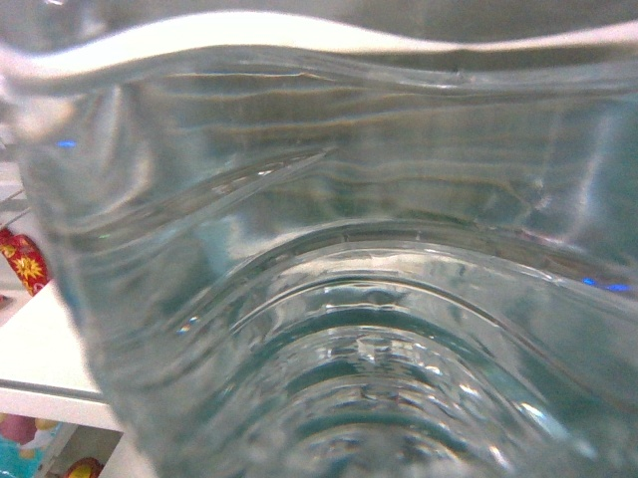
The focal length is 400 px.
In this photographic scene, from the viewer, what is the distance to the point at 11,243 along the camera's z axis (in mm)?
750

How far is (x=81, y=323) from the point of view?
24.2 cm
